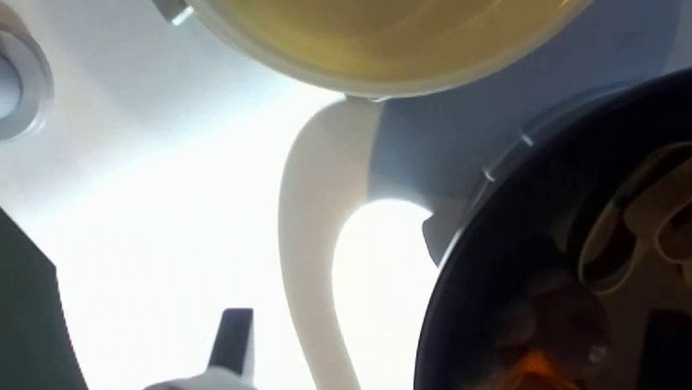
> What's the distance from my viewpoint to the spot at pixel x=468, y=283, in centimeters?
about 20.6 centimeters
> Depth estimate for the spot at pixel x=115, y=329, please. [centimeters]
about 28.6 centimeters
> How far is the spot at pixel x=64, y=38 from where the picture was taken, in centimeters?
about 25.6 centimeters
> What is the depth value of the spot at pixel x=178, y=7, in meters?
about 0.229 meters
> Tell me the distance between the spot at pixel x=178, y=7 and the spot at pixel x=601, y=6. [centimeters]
about 13.9 centimeters
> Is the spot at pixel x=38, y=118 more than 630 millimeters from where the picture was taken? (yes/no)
no
